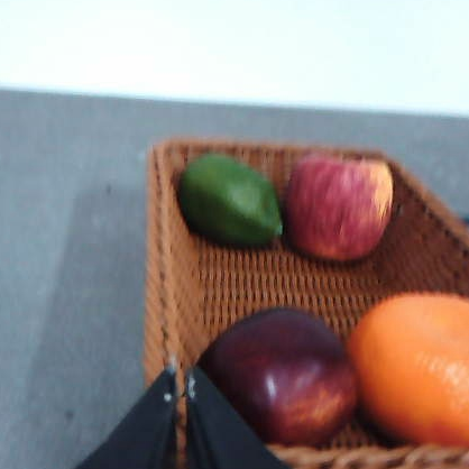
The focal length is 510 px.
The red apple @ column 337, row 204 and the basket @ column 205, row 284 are 9.9 centimetres apart.
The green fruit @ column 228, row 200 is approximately 5.6 centimetres in width.
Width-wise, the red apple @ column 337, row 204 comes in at 6.8 centimetres.
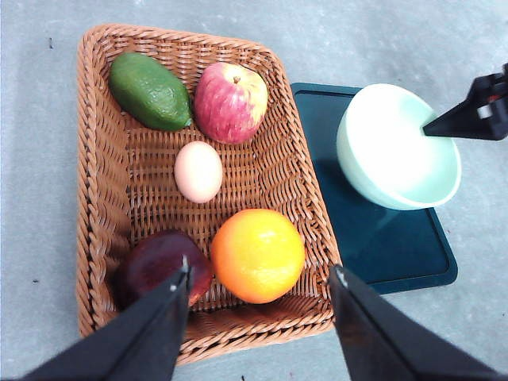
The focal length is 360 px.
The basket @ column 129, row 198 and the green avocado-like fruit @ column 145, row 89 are 9.8 centimetres apart.
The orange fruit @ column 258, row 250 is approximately 7.4 centimetres in width.
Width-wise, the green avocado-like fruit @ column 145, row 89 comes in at 5.5 centimetres.
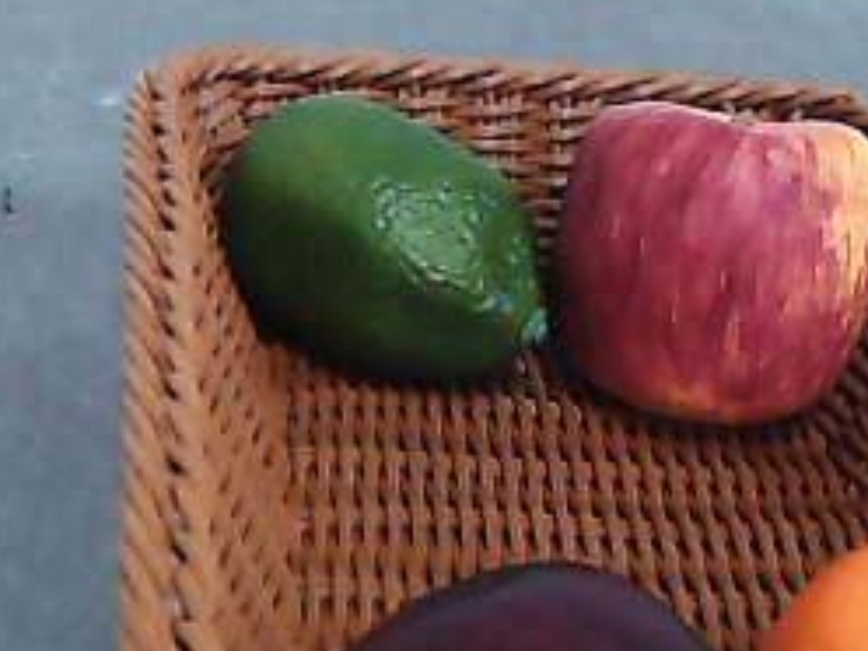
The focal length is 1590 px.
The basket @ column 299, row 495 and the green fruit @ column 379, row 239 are 5.9 centimetres apart.
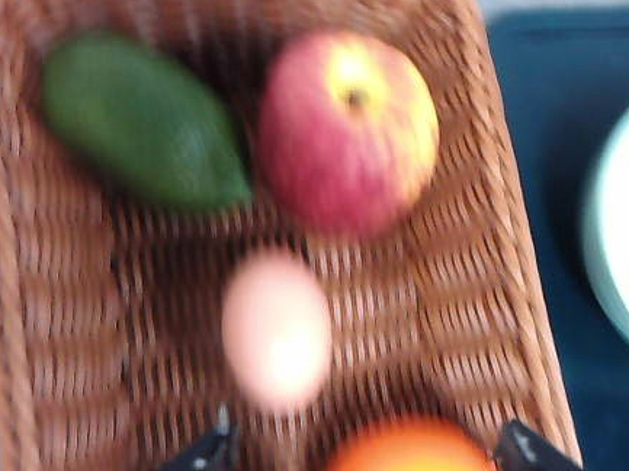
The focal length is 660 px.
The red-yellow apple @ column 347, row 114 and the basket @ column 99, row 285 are 12.0 centimetres apart.
